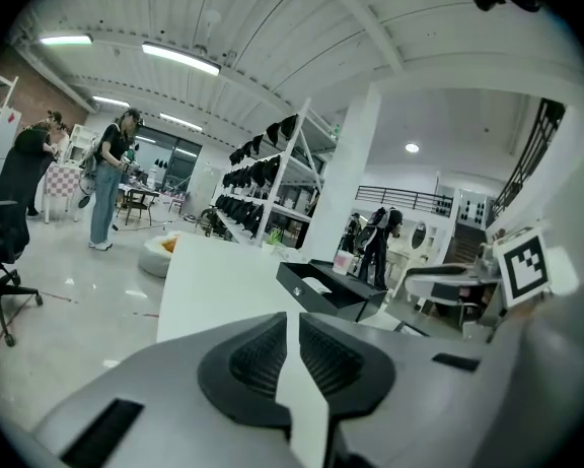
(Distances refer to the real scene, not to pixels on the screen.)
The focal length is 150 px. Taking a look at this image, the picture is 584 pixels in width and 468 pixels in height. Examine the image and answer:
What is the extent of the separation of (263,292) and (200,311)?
0.540 ft

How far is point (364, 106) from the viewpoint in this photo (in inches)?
46.94

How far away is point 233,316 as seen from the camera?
0.805 ft

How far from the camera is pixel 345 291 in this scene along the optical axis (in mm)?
401

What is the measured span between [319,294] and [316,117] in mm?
1486

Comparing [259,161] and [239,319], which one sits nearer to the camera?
[239,319]

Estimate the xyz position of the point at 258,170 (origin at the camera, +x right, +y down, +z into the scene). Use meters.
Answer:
(-0.307, -0.580, 1.315)

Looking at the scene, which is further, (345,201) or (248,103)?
(248,103)

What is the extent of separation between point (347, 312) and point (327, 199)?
1165 mm

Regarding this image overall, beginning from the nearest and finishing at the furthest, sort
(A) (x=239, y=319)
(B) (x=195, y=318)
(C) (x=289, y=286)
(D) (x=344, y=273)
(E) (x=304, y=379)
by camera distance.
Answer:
(E) (x=304, y=379) < (B) (x=195, y=318) < (A) (x=239, y=319) < (C) (x=289, y=286) < (D) (x=344, y=273)

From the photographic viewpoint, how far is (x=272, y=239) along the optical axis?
721 mm

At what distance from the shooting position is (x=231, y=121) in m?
3.435

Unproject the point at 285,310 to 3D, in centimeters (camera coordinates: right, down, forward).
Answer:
(-1.5, 17.0, 31.9)

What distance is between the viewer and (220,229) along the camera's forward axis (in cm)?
309.0

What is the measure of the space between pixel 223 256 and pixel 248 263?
9.1 cm

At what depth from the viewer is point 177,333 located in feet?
0.526

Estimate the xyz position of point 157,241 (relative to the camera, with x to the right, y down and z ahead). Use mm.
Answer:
(-1499, 72, 1391)

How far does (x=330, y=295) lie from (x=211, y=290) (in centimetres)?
32.3

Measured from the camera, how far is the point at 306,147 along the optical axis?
1225 mm

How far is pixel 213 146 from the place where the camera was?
4.286 meters

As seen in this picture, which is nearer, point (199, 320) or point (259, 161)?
point (199, 320)

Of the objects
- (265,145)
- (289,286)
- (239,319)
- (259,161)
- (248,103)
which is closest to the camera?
(239,319)

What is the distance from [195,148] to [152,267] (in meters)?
4.829
